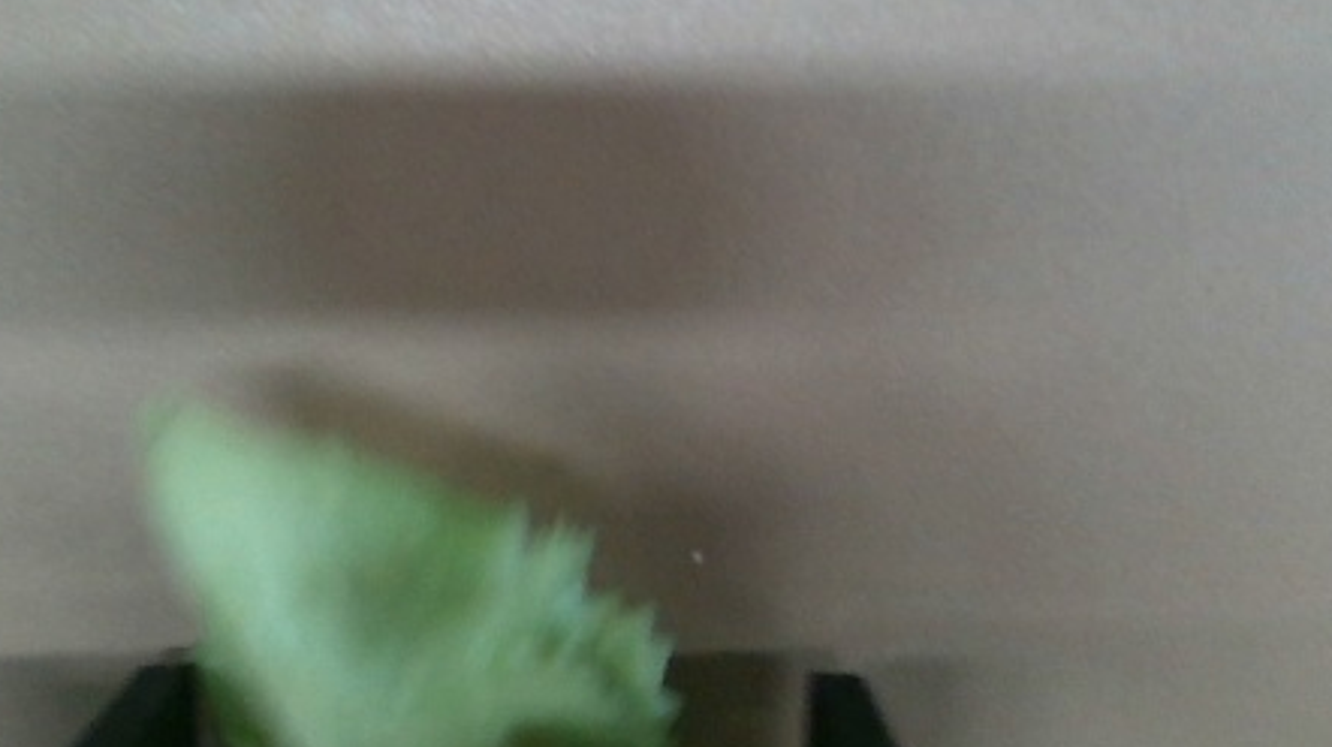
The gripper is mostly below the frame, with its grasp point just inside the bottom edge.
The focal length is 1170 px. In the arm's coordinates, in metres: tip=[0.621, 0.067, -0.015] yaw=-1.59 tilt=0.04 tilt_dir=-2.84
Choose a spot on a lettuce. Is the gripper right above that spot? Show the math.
Lettuce: at (444, 718)
Spot straight below the gripper: (512, 712)
Error right in the image ~ -0.005 m
Error up in the image ~ 0.020 m
Image right, in the arm's axes = (cos(yaw), sin(yaw)) = (cos(-1.59), sin(-1.59)) = (-0.019, -1.000)
Image up, in the arm's axes = (-sin(yaw), cos(yaw)) = (1.000, -0.019)
Move = error right * image right + error up * image up = -0.005 * (-0.019, -1.000) + 0.020 * (1.000, -0.019) = (0.020, 0.005) m
New position = tip + move = (0.621, 0.067) + (0.020, 0.005) = (0.641, 0.072) m
Distance to move = sqrt(0.020**2 + 0.005**2) = 0.021 m
Lined up (within 0.02 m)? 0.021 >= 0.02, so no
